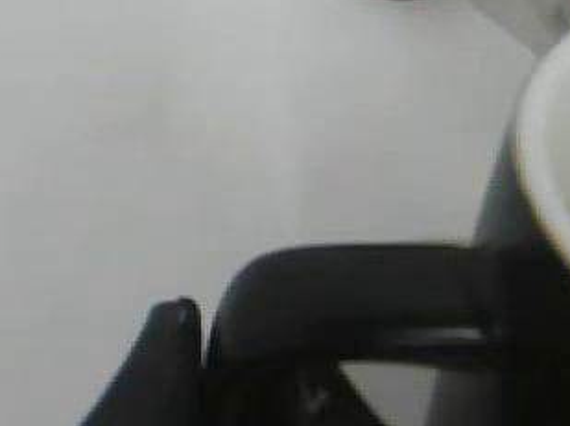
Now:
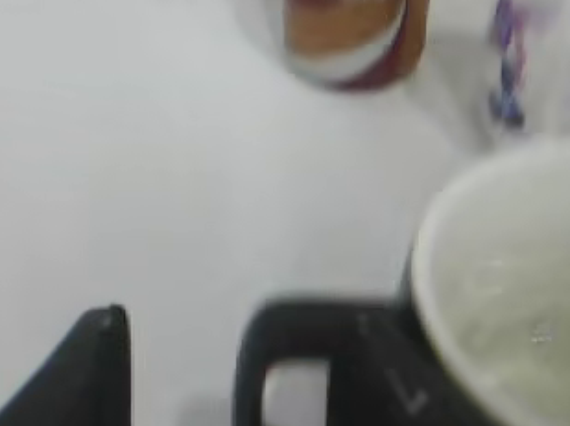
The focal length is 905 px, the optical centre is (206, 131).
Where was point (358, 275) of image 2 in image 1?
[418, 228]
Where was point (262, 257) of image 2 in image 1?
[287, 203]
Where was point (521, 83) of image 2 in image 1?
out of view
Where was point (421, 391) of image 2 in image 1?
on the gripper
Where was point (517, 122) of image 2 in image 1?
out of view
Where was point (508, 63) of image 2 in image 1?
out of view
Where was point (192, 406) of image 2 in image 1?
hidden
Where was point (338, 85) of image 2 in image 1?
out of view
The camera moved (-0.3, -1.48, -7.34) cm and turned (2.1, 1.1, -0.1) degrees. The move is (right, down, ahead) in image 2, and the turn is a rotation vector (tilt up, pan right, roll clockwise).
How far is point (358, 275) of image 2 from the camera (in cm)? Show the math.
In image 1: (418, 228)
Lens distortion: small
Corrected for the turn = (418, 228) rotated by (-2.1, -1.1, 0.1) degrees = (400, 262)
Shift in x = 400 - 358 = 42 px
Pixels from centre = 400 - 206 = 194 px
Depth = (focal length * move right - pixels from centre * move ahead) / shift = (905 * (-0.3) - 194 * (-7.34)) / 42 = (-271.5 - (-1423.96)) / 42 = 1152.46 / 42 = 27.4 cm
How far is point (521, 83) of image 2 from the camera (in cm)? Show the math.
In image 1: out of view, so can't triangulate
Estimated depth ~ 29.1 cm
